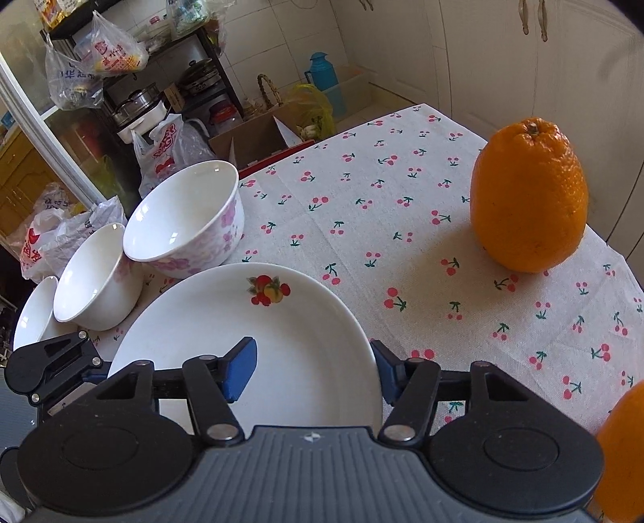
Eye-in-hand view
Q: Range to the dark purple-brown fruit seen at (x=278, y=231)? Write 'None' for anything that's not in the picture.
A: None
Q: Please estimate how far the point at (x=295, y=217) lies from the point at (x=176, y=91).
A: 1316 mm
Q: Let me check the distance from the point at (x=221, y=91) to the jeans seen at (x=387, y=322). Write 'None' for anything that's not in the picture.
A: None
